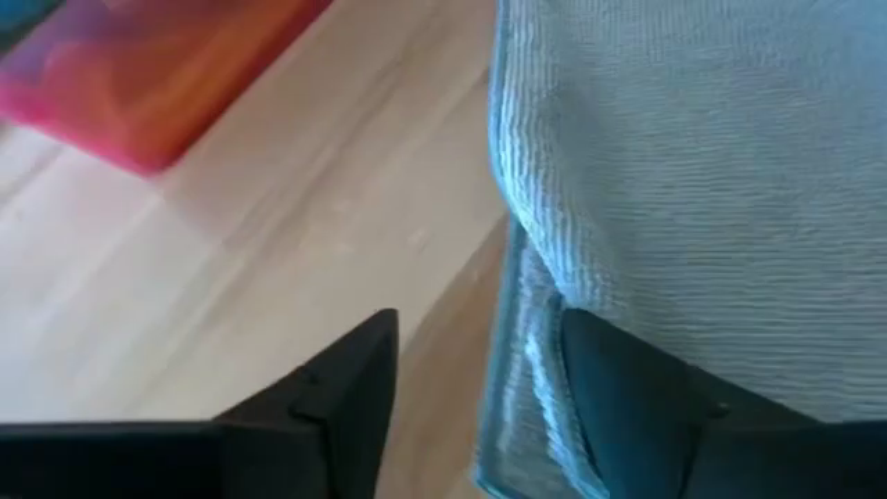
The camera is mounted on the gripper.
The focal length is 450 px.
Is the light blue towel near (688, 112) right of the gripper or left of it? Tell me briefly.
The lateral correction needed for the light blue towel near (688, 112) is to the right.
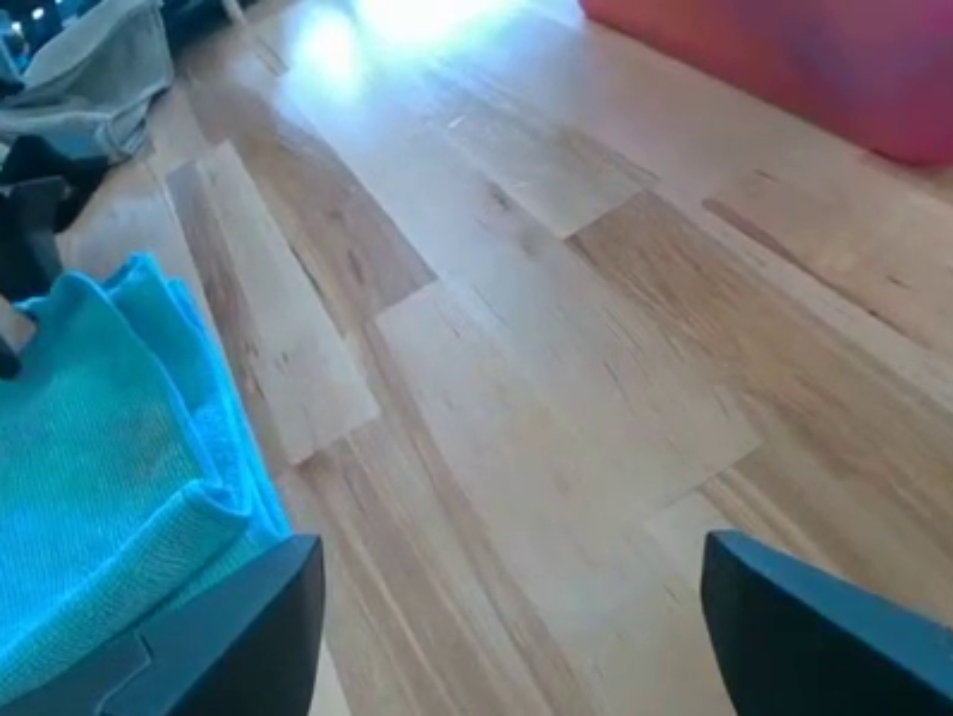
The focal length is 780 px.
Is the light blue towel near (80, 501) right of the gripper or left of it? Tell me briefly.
The lateral correction needed for the light blue towel near (80, 501) is to the left.
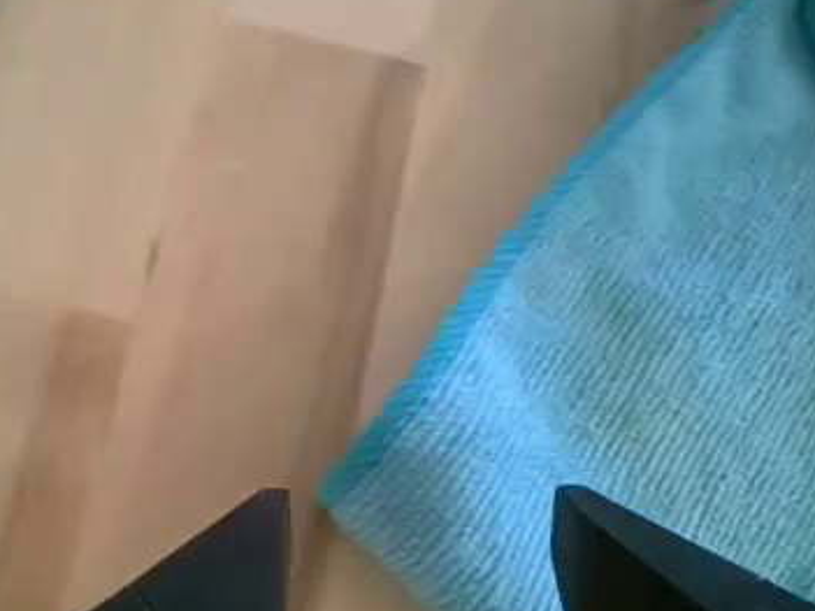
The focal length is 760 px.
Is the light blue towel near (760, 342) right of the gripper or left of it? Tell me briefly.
The lateral correction needed for the light blue towel near (760, 342) is to the right.
